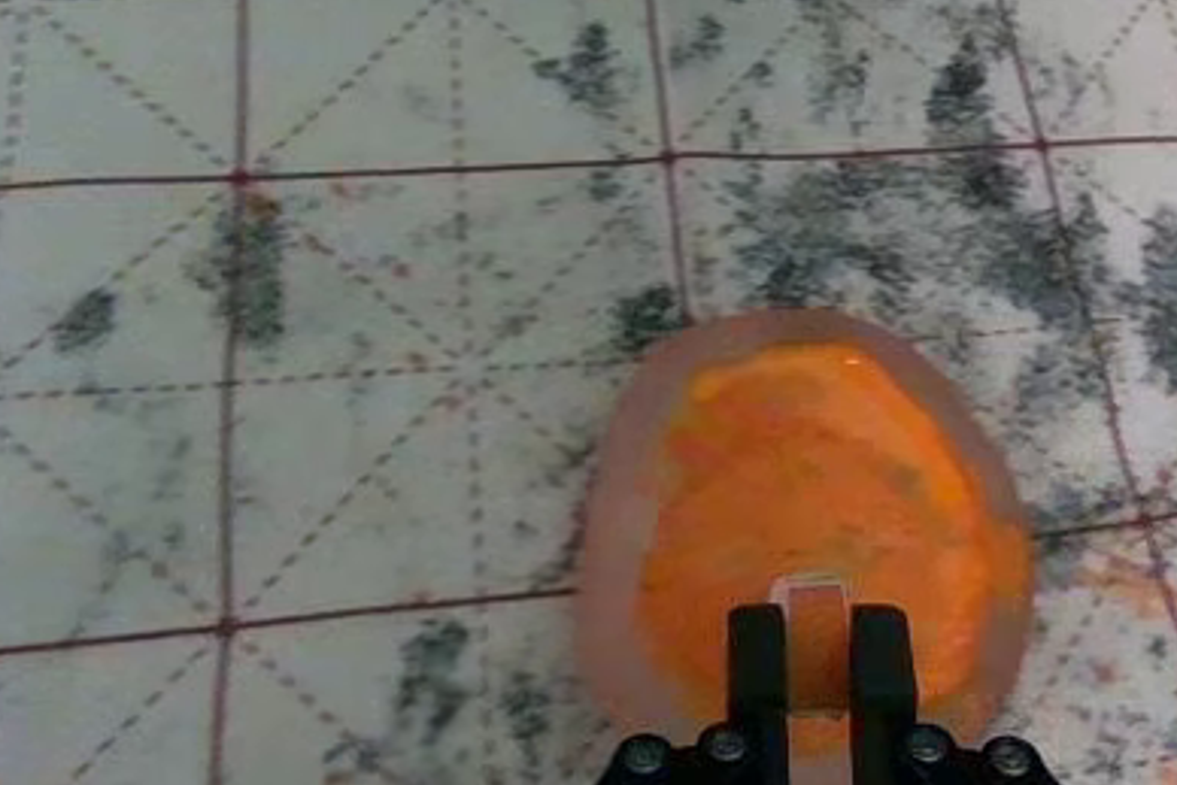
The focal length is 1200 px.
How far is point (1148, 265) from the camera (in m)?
0.301
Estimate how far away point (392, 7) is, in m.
0.295
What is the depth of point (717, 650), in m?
0.230
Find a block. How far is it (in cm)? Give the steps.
Location: (814, 650)
Edge pixels: (809, 577), (809, 713)
Size in pixels = 713 − 577 = 136 px
Real size ≈ 1.7 cm
Distance from the camera = focal length × real size ÷ size in pixels = 1200 × 1.7 ÷ 136 = 15.0 cm
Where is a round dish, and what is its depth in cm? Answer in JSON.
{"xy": [617, 562], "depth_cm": 23.6}
